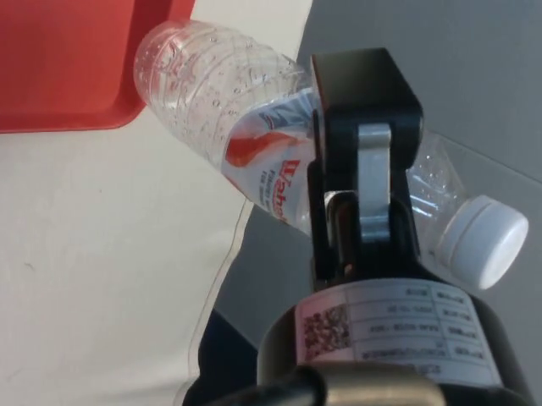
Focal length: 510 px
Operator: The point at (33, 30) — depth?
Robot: That's 0.359m.
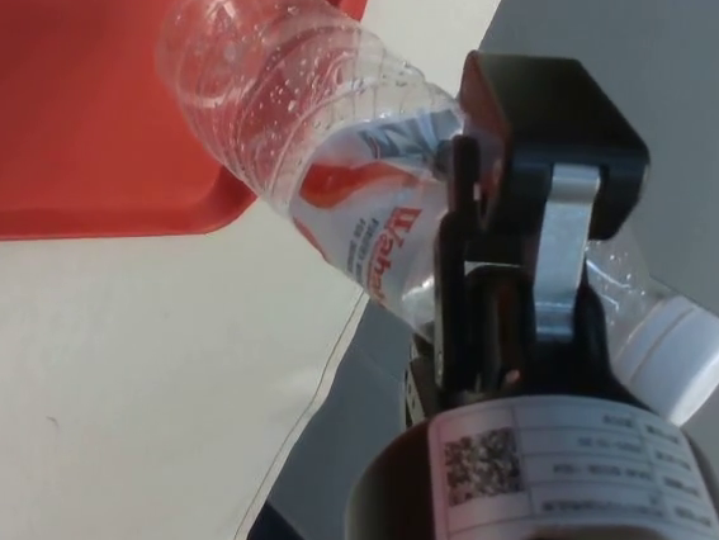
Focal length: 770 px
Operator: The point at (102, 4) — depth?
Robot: That's 0.341m.
